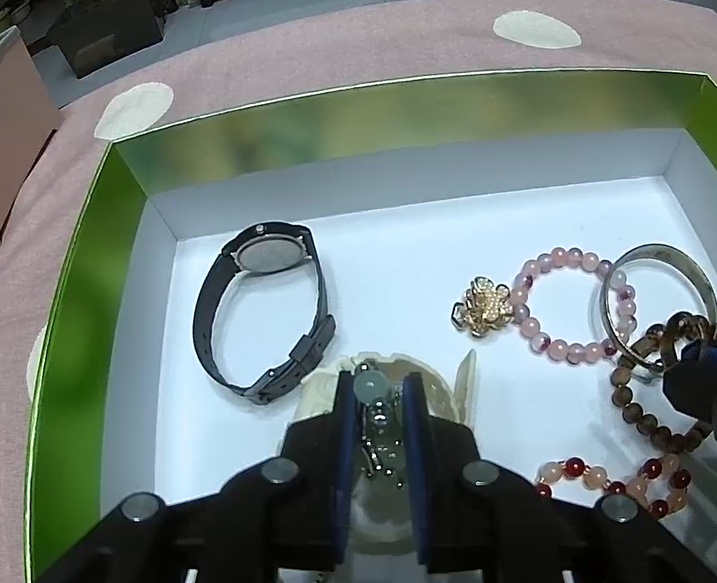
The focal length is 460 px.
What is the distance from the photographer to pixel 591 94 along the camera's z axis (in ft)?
0.532

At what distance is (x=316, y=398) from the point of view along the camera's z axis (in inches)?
5.54

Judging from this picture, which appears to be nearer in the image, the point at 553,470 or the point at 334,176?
the point at 553,470

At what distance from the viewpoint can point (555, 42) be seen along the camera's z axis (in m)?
0.288

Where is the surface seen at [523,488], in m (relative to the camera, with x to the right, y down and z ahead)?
(0.030, 0.037, 0.075)

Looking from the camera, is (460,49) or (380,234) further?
(460,49)

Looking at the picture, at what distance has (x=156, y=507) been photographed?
70 mm

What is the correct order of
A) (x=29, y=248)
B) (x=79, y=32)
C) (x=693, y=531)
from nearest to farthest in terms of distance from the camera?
(x=693, y=531)
(x=29, y=248)
(x=79, y=32)

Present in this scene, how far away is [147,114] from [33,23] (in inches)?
117.72

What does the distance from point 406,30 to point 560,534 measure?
34.7cm

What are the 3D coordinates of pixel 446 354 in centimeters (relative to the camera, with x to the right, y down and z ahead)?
(3.5, 2.5, 17.8)

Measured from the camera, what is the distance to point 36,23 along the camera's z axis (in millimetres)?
1929

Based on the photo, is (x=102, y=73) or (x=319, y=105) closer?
(x=319, y=105)

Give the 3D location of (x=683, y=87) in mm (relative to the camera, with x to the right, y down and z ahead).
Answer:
(151, -94, 155)

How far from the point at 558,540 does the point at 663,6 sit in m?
0.506

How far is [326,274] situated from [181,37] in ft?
4.935

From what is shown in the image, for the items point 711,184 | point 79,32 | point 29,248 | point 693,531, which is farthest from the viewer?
point 79,32

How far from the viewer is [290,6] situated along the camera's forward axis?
129.1 centimetres

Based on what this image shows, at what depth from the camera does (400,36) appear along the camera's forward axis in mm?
306

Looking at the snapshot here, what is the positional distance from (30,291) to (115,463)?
6.11 inches

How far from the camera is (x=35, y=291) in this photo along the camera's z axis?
0.225 m

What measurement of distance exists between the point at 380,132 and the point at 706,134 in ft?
0.524

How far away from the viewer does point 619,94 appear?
0.161 meters
